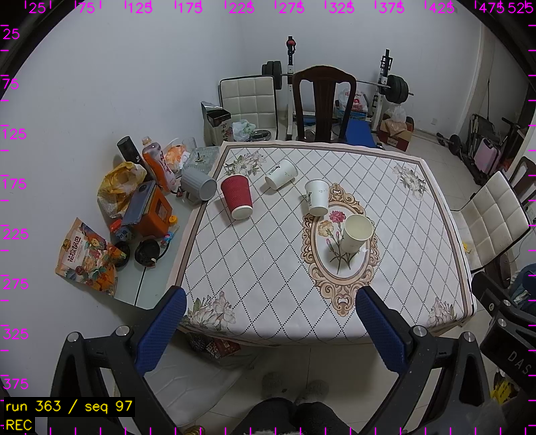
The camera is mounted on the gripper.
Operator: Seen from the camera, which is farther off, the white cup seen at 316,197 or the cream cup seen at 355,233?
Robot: The white cup.
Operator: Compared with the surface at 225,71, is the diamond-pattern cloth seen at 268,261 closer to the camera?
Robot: Yes.
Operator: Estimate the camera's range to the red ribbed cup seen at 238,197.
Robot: 54.7 centimeters.
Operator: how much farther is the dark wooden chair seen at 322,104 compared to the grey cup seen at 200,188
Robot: 55.4 centimeters.
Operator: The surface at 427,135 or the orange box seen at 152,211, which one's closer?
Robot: The orange box seen at 152,211.
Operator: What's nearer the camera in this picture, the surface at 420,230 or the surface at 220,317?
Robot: The surface at 220,317.
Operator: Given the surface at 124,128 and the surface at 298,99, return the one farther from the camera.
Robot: The surface at 298,99.
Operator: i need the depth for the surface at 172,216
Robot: 62.0 centimeters.
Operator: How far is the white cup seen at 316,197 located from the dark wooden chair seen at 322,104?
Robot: 95.4 centimeters.
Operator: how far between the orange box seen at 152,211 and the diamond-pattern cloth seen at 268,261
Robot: 34.8 centimeters.
